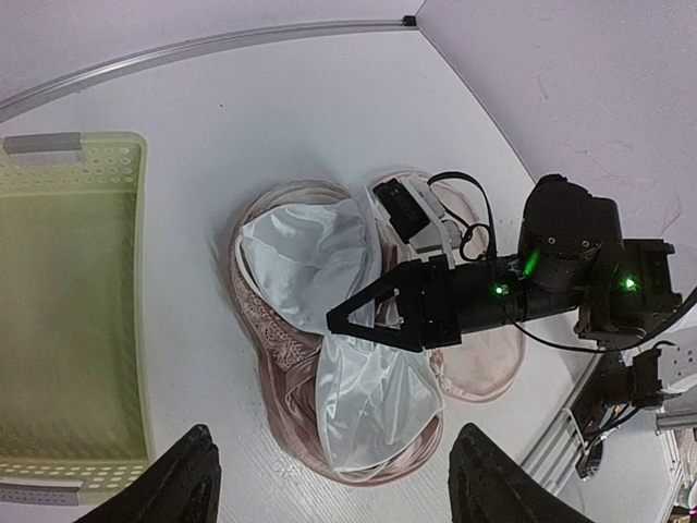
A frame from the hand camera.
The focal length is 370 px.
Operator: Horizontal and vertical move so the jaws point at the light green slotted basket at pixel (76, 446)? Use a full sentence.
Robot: The horizontal and vertical correction to target the light green slotted basket at pixel (76, 446) is 23cm to the left and 17cm down.
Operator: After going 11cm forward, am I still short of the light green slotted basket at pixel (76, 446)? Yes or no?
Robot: No
